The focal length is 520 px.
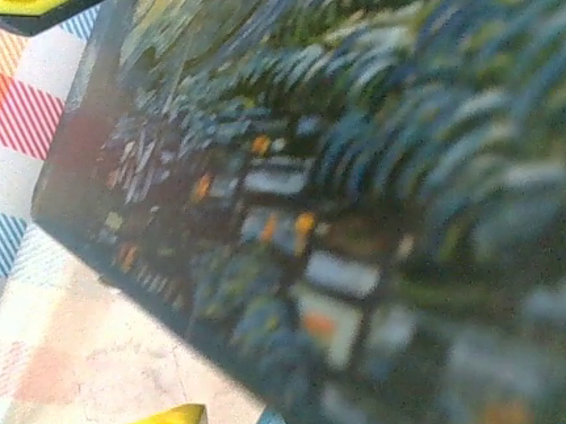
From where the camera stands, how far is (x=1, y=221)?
0.682 meters

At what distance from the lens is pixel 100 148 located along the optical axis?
0.117m

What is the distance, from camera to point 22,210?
2.279 ft

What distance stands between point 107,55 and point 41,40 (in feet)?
2.081

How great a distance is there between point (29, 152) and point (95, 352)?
0.494 meters

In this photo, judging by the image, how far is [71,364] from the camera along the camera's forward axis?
31.5 centimetres

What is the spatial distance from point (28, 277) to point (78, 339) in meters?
0.253

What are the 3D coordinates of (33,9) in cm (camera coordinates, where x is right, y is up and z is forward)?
(-6.2, 5.0, 12.7)

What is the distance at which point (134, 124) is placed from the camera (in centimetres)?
10.6

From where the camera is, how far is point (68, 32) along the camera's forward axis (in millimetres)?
689

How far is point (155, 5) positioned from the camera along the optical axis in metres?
0.116

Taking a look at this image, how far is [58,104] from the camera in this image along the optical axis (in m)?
0.697

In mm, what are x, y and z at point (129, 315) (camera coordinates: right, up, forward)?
(-80, -54, 263)

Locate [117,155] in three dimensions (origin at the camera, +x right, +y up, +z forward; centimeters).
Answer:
(-3.5, 1.2, 10.8)

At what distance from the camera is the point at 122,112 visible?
0.113 metres

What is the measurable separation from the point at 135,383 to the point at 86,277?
0.146m
